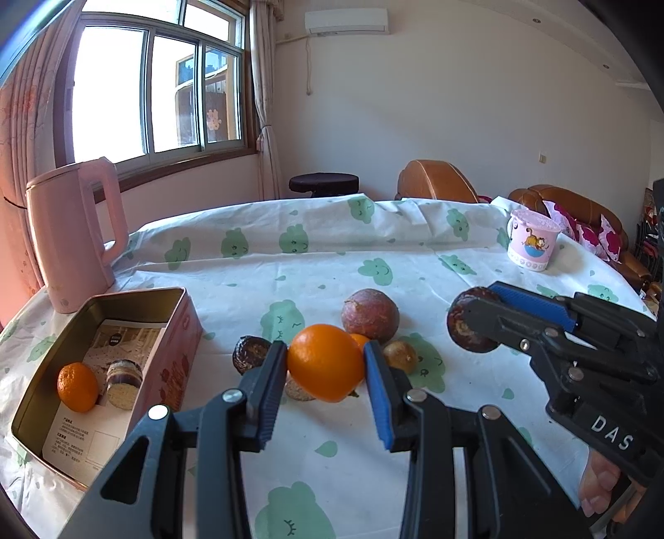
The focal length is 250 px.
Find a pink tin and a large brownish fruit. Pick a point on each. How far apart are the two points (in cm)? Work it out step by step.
Pink tin: at (182, 331), depth ≈ 18.9 cm
Large brownish fruit: at (369, 316), depth ≈ 19.3 cm
Gap across the image ≈ 15.6 cm
Depth gap = 19.3 - 18.9 = 0.4 cm
Straight-line distance = √(gap across the image² + depth gap²) = √(15.6² + 0.4²) = 15.6 cm
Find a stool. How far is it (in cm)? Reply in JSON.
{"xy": [323, 185], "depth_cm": 192.0}
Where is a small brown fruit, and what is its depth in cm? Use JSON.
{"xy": [400, 356], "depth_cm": 17.8}
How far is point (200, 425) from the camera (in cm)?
6.2
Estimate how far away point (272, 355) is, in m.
0.105
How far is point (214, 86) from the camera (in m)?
1.439
